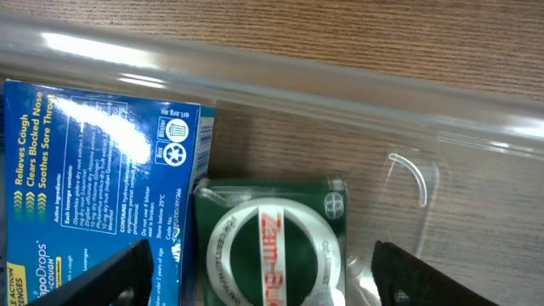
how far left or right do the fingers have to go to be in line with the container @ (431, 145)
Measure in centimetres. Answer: 7.9 cm right
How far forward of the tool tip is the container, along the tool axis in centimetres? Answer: 5.3 cm
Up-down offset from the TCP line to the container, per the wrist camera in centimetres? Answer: 1.8 cm up
